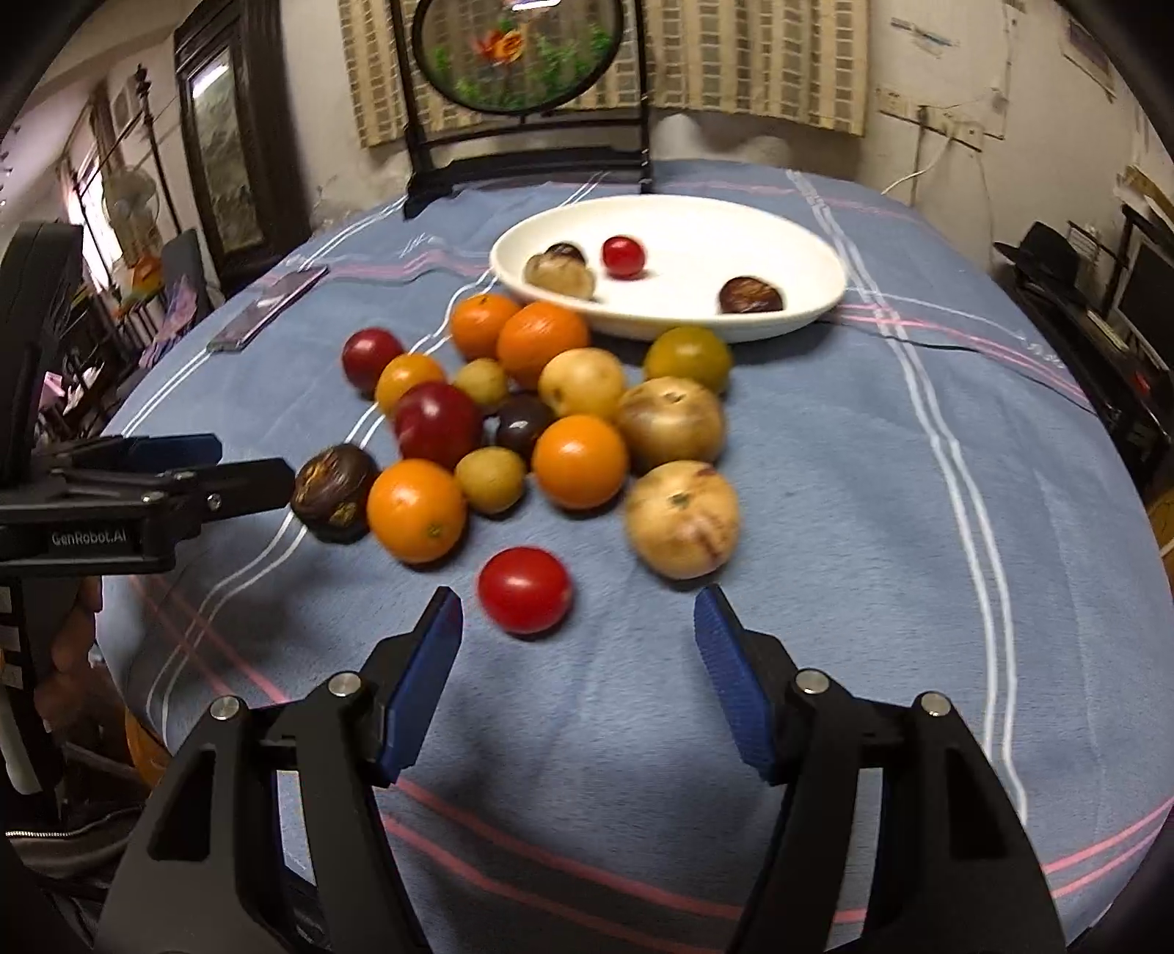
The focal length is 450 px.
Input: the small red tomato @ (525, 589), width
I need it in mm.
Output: Roughly 29 millimetres
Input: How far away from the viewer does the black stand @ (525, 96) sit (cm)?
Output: Roughly 45.0 centimetres
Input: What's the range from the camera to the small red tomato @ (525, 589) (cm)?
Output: Roughly 13.0 centimetres
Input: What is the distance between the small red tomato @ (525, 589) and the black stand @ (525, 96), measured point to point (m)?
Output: Roughly 0.645 metres
